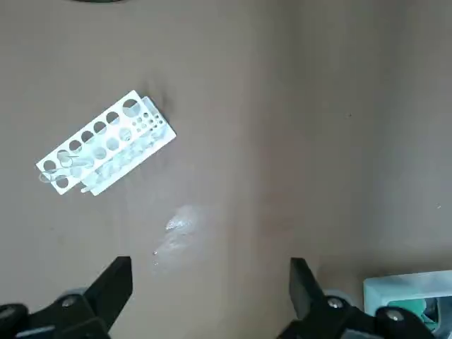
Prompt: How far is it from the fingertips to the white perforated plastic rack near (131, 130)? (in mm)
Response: 375 mm away.

